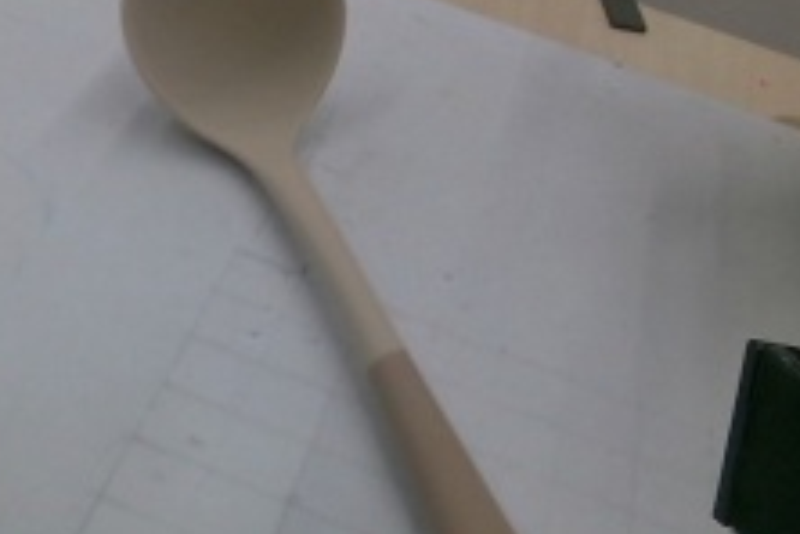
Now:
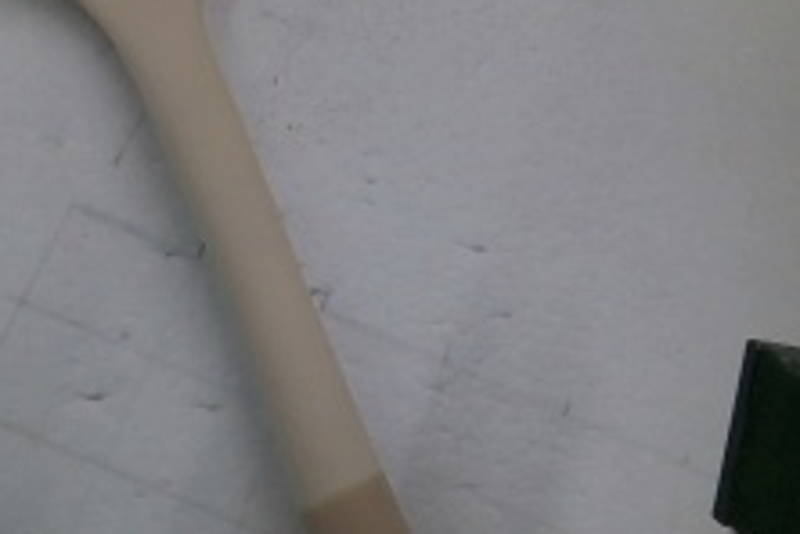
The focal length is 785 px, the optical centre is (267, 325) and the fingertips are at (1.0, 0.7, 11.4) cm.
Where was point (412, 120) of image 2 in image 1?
[409, 218]
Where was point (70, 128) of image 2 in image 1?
[231, 218]
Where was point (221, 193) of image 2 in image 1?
[313, 245]
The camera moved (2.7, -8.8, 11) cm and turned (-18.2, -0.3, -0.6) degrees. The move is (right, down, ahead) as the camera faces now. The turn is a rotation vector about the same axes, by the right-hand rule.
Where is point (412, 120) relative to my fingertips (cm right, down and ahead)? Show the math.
In image 1: (409, 218)
Lens distortion: small
Corrected for the turn = (409, 218) rotated by (18.2, 0.3, 0.6) degrees = (431, -56)
Parallax in y = -56 - 120 = -176 px
Pixels from centre = -56 - 325 = -381 px
Depth = (focal length × move down - pixels from centre × move ahead) / parallax = (785 × (-8.8) - (-381) × 11) / (-176) = (-6908 - (-4191)) / (-176) = -2717 / (-176) = 15.4 cm
Right of the camera = (x - centre x) × depth / focal length = (412 - 267) × 15.4 / 785 = 2.8 cm
Down from the camera = (y - centre y) × depth / focal length = (120 - 325) × 15.4 / 785 = -4.0 cm
Offset = (right, down, depth) - fingertips = (2.8, -4.0, 15.4) - (1.0, 0.7, 11.4) = (1.8, -4.7, 4.0) cm
If I closed now, would that point be between the fingertips? no
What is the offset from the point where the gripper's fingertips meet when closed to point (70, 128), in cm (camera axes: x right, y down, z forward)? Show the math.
In image 1: (231, 218)
Lens distortion: small
Corrected for the turn = (231, 218) rotated by (18.2, 0.3, 0.6) degrees = (234, -58)
Parallax in y = -58 - 128 = -186 px
Pixels from centre = -58 - 325 = -383 px
Depth = (focal length × move down - pixels from centre × move ahead) / parallax = (785 × (-8.8) - (-383) × 11) / (-186) = (-6908 - (-4213)) / (-186) = -2695 / (-186) = 14.5 cm
Right of the camera = (x - centre x) × depth / focal length = (70 - 267) × 14.5 / 785 = -3.6 cm
Down from the camera = (y - centre y) × depth / focal length = (128 - 325) × 14.5 / 785 = -3.6 cm
Offset = (right, down, depth) - fingertips = (-3.6, -3.6, 14.5) - (1.0, 0.7, 11.4) = (-4.6, -4.3, 3.1) cm
If I closed now, would that point be between the fingertips? no
